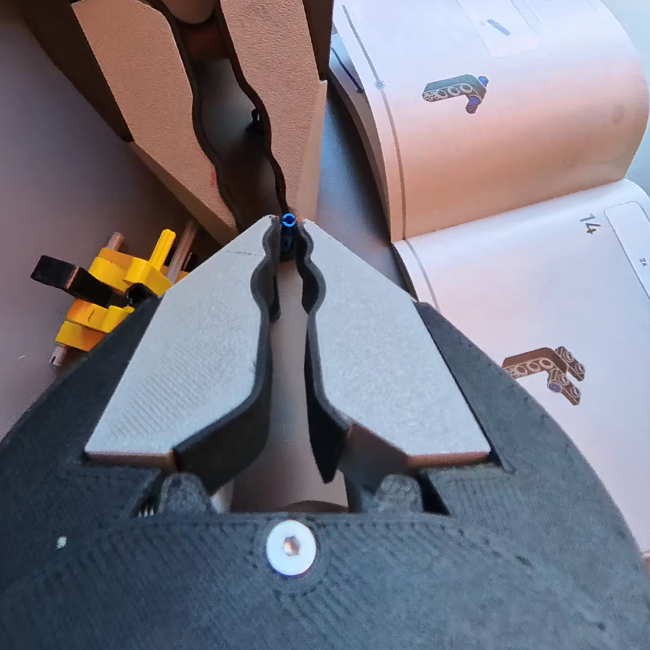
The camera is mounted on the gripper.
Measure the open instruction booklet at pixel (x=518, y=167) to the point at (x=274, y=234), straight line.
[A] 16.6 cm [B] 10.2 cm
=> B
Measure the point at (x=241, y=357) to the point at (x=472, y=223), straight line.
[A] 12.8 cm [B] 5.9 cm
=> A
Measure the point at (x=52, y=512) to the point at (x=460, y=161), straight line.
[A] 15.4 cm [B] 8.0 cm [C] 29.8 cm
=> A
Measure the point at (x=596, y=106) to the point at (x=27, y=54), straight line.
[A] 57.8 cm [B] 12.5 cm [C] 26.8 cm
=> C
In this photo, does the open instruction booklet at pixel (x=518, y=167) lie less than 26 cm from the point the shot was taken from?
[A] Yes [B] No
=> A
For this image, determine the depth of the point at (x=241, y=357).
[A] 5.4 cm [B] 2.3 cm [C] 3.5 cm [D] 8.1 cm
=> D
